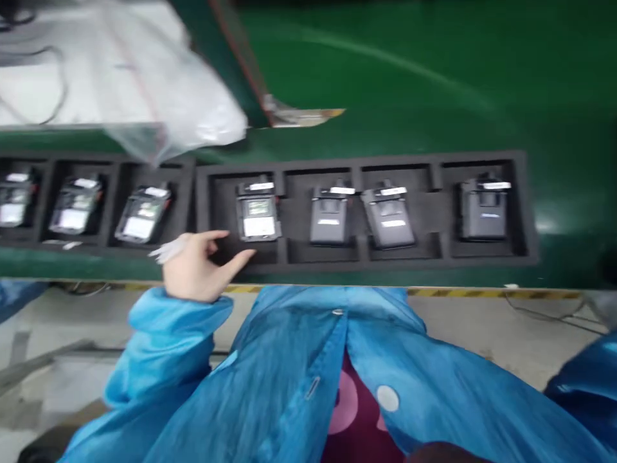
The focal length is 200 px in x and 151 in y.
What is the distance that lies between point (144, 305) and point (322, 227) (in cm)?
23.6

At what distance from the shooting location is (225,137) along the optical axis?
0.957 feet

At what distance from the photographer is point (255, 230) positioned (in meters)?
0.31

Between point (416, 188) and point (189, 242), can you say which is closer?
point (189, 242)

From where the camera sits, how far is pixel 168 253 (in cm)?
25.0

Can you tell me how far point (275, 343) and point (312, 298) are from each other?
0.409 ft

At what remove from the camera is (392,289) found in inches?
16.53

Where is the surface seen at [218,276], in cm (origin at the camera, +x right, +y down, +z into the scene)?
(-11.0, 7.3, 25.2)

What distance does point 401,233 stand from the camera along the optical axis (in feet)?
0.92

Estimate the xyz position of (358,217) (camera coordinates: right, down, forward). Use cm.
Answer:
(7.4, -2.7, 29.5)

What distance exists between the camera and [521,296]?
3.152 ft

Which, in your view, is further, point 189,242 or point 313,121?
point 313,121

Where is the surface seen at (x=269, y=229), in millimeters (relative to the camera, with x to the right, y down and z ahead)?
(-59, -3, 310)

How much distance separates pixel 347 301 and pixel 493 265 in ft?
0.75

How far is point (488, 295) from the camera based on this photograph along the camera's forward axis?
97.4 cm

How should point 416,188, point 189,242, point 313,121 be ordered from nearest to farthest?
point 189,242
point 416,188
point 313,121

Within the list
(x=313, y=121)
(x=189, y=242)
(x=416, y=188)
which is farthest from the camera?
(x=313, y=121)

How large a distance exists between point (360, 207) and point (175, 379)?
0.36 meters

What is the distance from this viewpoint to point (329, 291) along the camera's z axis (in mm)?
354

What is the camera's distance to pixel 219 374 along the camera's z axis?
0.20m

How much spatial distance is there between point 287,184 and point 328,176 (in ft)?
0.22

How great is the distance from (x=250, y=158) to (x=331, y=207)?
209 millimetres
